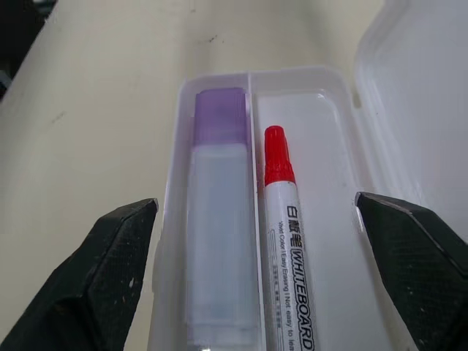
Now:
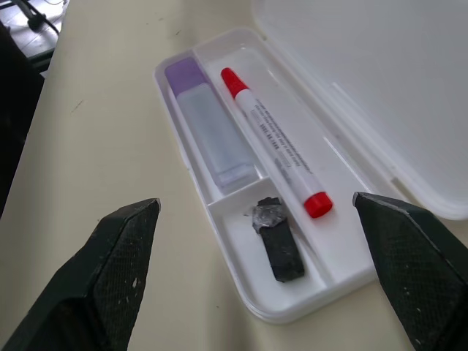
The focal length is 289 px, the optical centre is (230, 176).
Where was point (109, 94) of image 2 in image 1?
[121, 91]
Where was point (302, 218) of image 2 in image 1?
out of view
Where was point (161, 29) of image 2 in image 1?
[225, 20]
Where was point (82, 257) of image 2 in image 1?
on the gripper
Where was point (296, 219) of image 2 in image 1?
out of view
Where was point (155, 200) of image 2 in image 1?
on the gripper
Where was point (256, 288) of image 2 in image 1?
out of view
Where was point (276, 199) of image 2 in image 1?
out of view
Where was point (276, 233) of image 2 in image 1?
out of view
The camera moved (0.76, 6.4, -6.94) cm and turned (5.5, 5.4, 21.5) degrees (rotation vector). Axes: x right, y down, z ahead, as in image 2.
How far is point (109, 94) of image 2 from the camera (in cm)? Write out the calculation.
In image 1: (121, 91)
Lens distortion: small
With the camera's turn undone = (121, 91) rotated by (-5.5, -5.4, -21.5) degrees = (72, 168)
Disparity in y = 168 − 94 = 74 px
Pixels from centre = 168 − 176 = -8 px
Depth = (focal length × move down − pixels from centre × move ahead) / disparity = (289 × 6.4 − (-8) × (-6.94)) / 74 = (1849.6 − 55.52) / 74 = 1794.08 / 74 = 24.2 cm
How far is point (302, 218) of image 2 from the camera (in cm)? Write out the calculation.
In image 1: out of view, so can't triangulate
Estimated depth ≈ 14.9 cm
